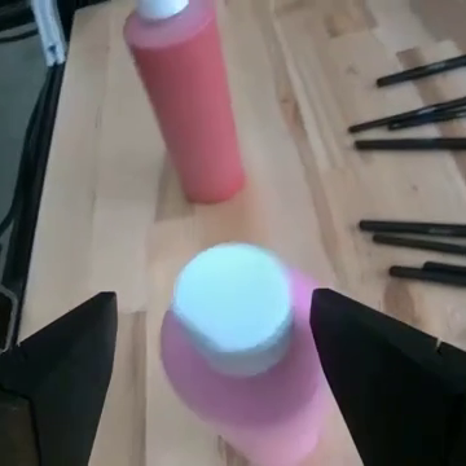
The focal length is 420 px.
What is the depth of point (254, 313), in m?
0.110
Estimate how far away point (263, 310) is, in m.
0.110
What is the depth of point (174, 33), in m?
0.208
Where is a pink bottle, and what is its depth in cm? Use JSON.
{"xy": [171, 33], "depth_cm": 20.9}
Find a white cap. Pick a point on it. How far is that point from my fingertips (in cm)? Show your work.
Where the fingertips would meet: at (223, 305), depth ≈ 10.9 cm
White cap: at (232, 293), depth ≈ 11.4 cm
Ahead = object depth - fingertip depth = 11.4 - 10.9 = 0.5 cm
Right of the fingertips ≈ 0.3 cm
Down from the fingertips ≈ -0.2 cm
Straight-line distance = √(ahead² + right² + down²) = √(0.5² + 0.3² + (-0.2)²) = 0.6 cm
